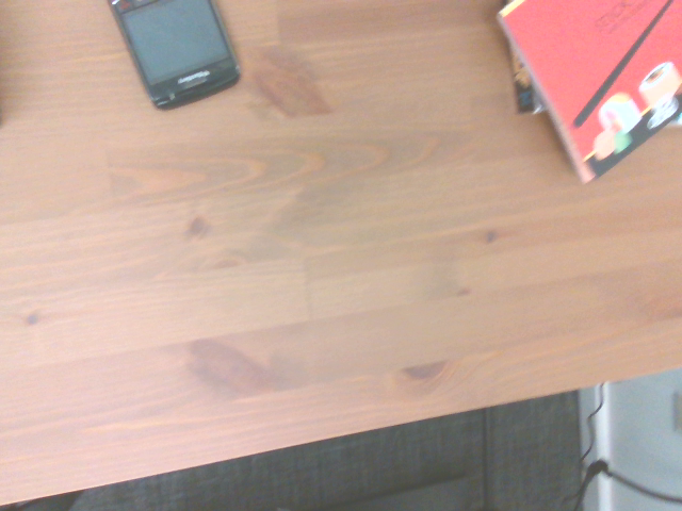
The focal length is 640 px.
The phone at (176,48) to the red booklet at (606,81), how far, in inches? My estimate is 11 inches.
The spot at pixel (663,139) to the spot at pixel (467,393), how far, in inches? My estimate is 10 inches.
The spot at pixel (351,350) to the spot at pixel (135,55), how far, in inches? My estimate is 10 inches.
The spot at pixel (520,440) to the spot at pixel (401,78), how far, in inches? My estimate is 44 inches.
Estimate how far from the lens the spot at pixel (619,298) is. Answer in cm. Looks like 51 centimetres.
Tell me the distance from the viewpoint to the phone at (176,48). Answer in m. It's 0.41 metres away.
